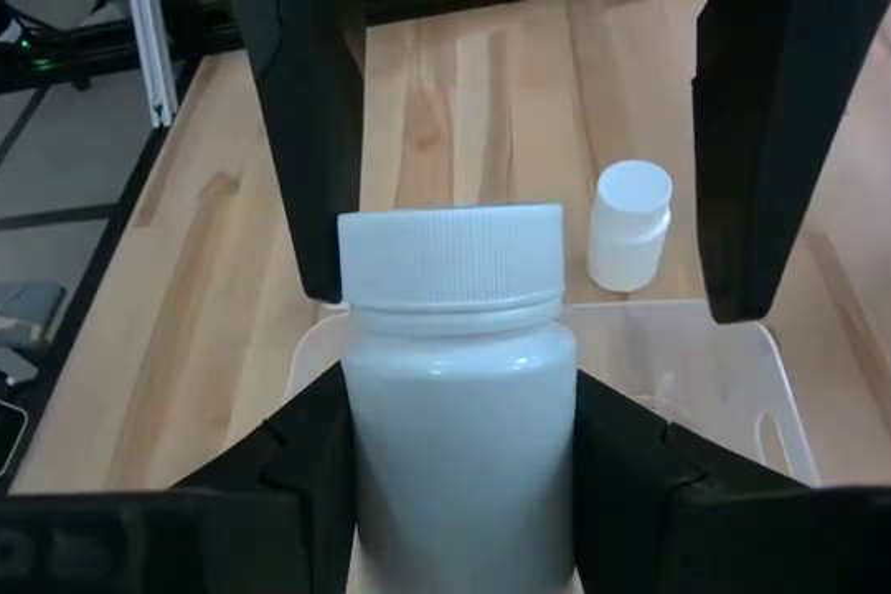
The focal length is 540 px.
Input: Let's figure out how wide the ribbed cap seen at [452, 258] is. Use a full sentence.
Output: For the ribbed cap seen at [452, 258], the width is 1.3 cm.
Input: Please estimate the real-world length of the ribbed cap seen at [452, 258], taking its longest visible dimension. Use a full sentence.
Output: The estimated length of the ribbed cap seen at [452, 258] is 3.2 cm.
